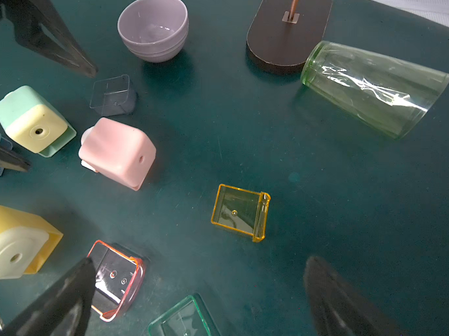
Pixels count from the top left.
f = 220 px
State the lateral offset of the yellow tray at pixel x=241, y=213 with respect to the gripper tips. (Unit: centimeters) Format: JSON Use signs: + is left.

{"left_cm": -5.5}

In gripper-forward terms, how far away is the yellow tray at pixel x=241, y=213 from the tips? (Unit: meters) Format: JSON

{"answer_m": 0.148}

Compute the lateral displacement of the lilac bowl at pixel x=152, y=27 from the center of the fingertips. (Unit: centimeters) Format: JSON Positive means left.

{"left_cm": 8.2}

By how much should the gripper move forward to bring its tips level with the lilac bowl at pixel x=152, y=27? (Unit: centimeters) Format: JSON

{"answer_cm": 38.6}

